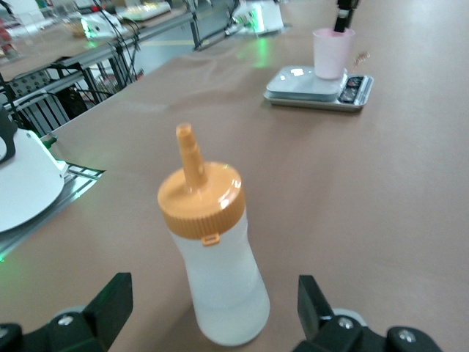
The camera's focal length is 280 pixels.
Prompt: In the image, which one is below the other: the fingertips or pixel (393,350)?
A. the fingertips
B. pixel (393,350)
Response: B

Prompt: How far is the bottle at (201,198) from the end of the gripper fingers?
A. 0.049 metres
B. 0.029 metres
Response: A

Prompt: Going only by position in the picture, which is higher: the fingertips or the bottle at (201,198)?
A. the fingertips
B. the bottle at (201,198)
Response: B

